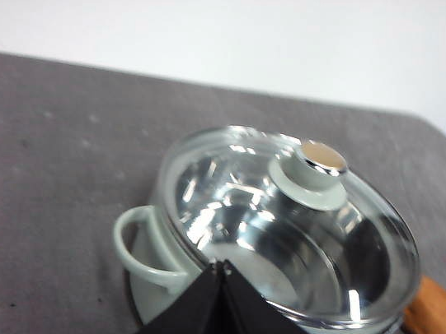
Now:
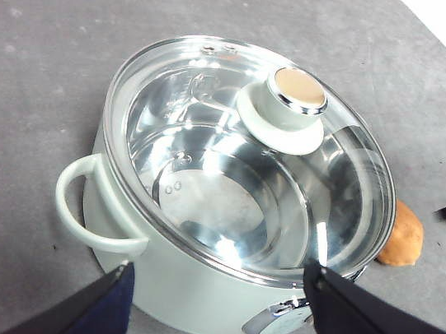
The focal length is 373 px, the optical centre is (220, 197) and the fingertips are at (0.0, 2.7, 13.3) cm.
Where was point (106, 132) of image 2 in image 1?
[161, 188]
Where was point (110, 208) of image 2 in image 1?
[156, 250]
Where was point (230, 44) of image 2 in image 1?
[263, 133]
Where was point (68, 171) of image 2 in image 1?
[125, 215]
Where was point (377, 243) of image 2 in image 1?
[405, 298]
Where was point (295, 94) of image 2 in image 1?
[319, 160]
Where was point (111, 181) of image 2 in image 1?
[160, 227]
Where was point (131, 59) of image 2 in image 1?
[182, 139]
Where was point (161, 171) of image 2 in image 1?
[201, 236]
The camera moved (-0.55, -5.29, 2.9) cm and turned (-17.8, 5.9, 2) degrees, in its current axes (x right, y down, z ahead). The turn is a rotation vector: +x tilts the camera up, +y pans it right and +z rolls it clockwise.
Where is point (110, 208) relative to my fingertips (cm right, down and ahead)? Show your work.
Same point in image 1: (156, 250)
Lens distortion: small
Corrected for the turn = (156, 250) rotated by (17.8, -5.9, -2) degrees = (115, 136)
Shift in y = 136 − 208 = -72 px
Pixels from centre = 136 − 197 = -61 px
Depth = (focal length × move down − pixels from centre × move ahead) / shift = (373 × (-5.29) − (-61) × 2.9) / (-72) = (-1973.17 − (-176.9)) / (-72) = -1796.27 / (-72) = 24.9 cm
Right of the camera = (x − centre x) × depth / focal length = (110 − 220) × 24.9 / 373 = -7.3 cm
Down from the camera = (y − centre y) × depth / focal length = (208 − 197) × 24.9 / 373 = 0.7 cm
From the fingertips = (right, down, depth) − fingertips = (-7.3, 0.7, 24.9) − (0.0, 2.7, 13.3) = (-7.3, -2.0, 11.6) cm
Between the fingers? no
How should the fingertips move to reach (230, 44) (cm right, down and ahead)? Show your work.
Same point in image 1: (263, 133)
Lens distortion: small
Corrected for the turn = (263, 133) rotated by (17.8, -5.9, -2) degrees = (222, 2)
Shift in y = 2 − 44 = -42 px
Pixels from centre = 2 − 197 = -195 px
Depth = (focal length × move down − pixels from centre × move ahead) / shift = (373 × (-5.29) − (-195) × 2.9) / (-42) = (-1973.17 − (-565.5)) / (-42) = -1407.67 / (-42) = 33.5 cm
Right of the camera = (x − centre x) × depth / focal length = (230 − 220) × 33.5 / 373 = 0.9 cm
Down from the camera = (y − centre y) × depth / focal length = (44 − 197) × 33.5 / 373 = -13.7 cm
From the fingertips = (right, down, depth) − fingertips = (0.9, -13.7, 33.5) − (0.0, 2.7, 13.3) = (0.9, -16.4, 20.2) cm
Between the fingers? no
